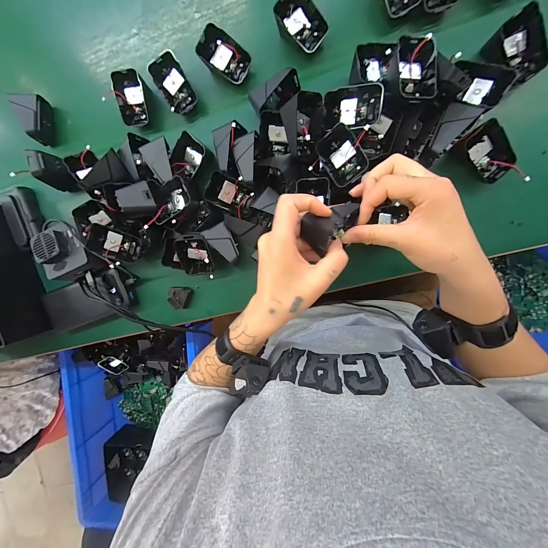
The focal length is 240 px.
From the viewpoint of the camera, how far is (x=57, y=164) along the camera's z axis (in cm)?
36.8

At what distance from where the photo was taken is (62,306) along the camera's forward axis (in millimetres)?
415

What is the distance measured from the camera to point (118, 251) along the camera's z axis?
376 mm

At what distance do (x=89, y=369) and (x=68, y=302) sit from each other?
46.0 centimetres

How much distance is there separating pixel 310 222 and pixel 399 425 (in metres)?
0.187

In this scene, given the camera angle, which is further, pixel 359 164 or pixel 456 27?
pixel 456 27

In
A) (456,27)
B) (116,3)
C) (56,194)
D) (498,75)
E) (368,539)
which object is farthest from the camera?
(116,3)

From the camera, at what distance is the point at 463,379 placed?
0.228 meters

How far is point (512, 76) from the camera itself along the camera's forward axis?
0.910ft

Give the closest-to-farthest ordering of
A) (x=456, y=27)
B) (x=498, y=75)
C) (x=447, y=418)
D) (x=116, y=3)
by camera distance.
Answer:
1. (x=447, y=418)
2. (x=498, y=75)
3. (x=456, y=27)
4. (x=116, y=3)

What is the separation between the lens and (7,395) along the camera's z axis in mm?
653

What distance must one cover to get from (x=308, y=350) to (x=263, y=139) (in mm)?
292

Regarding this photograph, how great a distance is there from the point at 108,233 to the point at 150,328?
0.161m

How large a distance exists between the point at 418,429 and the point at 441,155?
0.337 metres

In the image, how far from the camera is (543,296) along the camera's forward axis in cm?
66.0

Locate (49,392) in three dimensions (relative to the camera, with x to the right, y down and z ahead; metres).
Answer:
(-0.663, 0.351, 0.722)

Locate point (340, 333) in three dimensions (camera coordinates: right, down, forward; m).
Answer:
(0.104, 0.093, 0.379)

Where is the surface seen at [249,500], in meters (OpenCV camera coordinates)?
(-0.017, 0.160, 0.173)

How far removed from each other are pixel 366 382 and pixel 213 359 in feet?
0.615

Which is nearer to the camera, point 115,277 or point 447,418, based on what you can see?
point 447,418

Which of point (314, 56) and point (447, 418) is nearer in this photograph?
point (447, 418)

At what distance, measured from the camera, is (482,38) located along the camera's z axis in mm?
312

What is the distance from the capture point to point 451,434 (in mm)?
182
